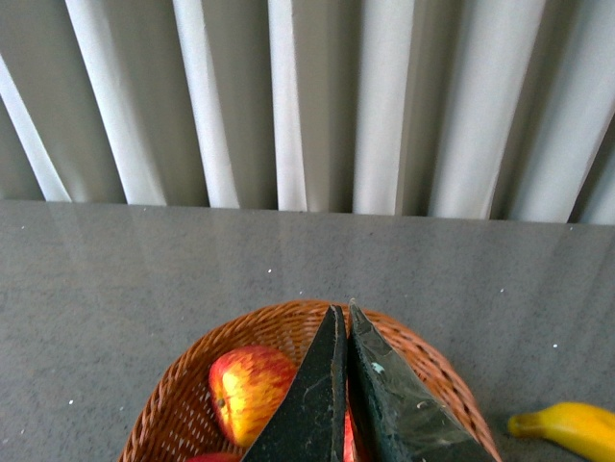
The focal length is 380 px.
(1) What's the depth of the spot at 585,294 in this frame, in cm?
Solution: 46.0
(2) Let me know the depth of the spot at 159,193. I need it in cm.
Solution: 64.1
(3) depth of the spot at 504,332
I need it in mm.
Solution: 409
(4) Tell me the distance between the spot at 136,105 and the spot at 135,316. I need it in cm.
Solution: 30.1
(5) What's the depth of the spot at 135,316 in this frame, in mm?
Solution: 436
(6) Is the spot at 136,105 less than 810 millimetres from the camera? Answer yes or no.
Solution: yes
